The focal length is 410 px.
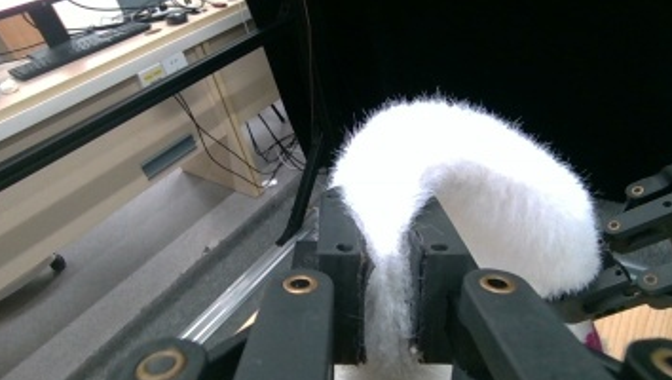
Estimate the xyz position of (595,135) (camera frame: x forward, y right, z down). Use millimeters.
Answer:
(1176, 738, -154)

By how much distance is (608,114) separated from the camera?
3.656 ft

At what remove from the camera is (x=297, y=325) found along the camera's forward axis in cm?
6.2

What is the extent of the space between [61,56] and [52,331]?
0.915m

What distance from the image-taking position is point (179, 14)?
143.4 centimetres

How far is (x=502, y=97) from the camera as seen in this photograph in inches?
49.40

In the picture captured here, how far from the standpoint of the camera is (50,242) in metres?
1.184

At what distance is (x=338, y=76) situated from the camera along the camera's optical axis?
1.397 meters

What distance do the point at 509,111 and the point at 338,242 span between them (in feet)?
4.349

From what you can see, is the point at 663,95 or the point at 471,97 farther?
the point at 471,97

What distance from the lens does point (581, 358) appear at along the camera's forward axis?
5.4cm

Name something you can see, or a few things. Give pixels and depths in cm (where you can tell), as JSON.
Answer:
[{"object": "wooden desk", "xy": [65, 84], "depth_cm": 110.8}, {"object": "hat", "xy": [462, 187]}]

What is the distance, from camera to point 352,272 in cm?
8.0

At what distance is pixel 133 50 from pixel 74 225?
1.825 feet

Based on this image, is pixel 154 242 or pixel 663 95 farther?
pixel 154 242

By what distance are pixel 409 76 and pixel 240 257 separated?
34.30 inches

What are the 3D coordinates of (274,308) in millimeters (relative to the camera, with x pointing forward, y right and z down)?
(66, -10, 19)

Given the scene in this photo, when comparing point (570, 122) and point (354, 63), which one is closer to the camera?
point (570, 122)
